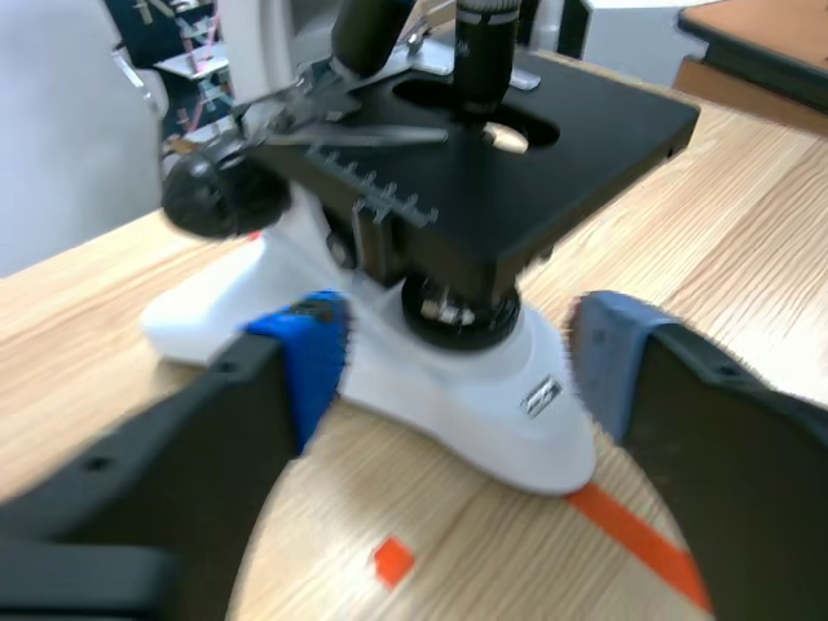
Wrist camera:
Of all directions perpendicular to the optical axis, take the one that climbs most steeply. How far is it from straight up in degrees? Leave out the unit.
46
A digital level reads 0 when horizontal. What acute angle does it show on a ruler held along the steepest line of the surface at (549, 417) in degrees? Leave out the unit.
29
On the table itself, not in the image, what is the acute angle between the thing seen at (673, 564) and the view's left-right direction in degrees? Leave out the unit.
45
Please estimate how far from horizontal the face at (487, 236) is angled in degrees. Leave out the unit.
2
